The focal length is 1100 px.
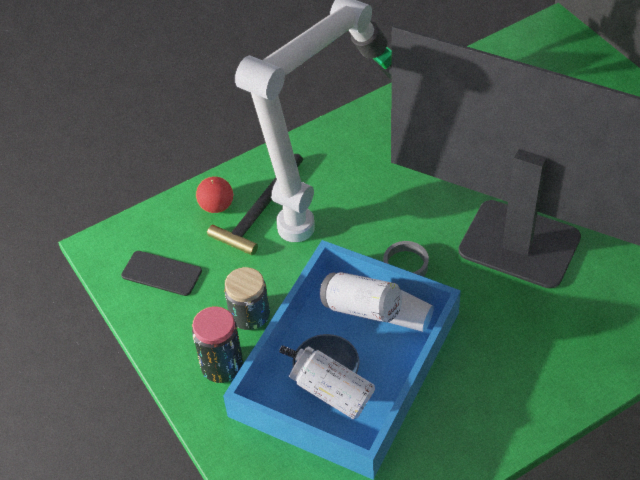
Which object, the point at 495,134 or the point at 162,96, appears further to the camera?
the point at 162,96

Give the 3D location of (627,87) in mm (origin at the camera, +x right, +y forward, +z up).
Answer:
(715, 2563, 355)

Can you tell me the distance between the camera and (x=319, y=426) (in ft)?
6.68

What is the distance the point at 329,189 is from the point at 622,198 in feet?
2.14

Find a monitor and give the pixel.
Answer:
[517, 151]

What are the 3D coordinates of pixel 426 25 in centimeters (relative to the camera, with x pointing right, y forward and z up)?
(37.1, 384.5, 74.8)

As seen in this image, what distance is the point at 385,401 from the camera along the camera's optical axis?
2064mm

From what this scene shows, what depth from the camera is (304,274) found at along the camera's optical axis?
216.9 cm

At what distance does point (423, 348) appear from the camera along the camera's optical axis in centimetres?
204.8

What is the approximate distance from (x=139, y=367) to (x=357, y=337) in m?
0.43

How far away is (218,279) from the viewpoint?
2265 mm

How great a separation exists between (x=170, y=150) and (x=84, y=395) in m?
0.91

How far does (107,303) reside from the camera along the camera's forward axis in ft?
7.35

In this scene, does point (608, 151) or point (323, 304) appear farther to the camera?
point (323, 304)

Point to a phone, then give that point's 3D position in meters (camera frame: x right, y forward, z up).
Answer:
[161, 273], at (-0.327, 2.272, -0.069)

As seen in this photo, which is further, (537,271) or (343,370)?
(537,271)

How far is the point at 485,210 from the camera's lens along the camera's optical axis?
233.6 centimetres

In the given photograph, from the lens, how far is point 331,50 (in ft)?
12.42

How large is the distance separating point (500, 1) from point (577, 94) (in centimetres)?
209.0
